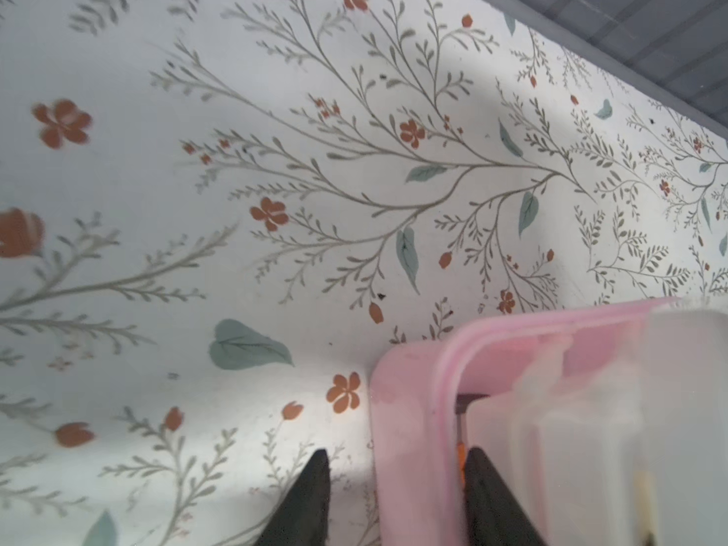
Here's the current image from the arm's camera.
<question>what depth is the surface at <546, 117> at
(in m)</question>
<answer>Somewhere near 0.230 metres.</answer>
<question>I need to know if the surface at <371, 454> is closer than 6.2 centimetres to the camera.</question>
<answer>Nope</answer>
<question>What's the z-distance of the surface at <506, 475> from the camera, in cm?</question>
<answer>It's roughly 10.1 centimetres from the lens.</answer>
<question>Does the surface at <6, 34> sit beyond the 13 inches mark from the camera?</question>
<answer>Nope</answer>
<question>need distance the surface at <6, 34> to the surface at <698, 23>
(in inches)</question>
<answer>About 18.1 inches apart.</answer>
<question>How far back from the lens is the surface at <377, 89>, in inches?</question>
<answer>7.2 inches, roughly.</answer>
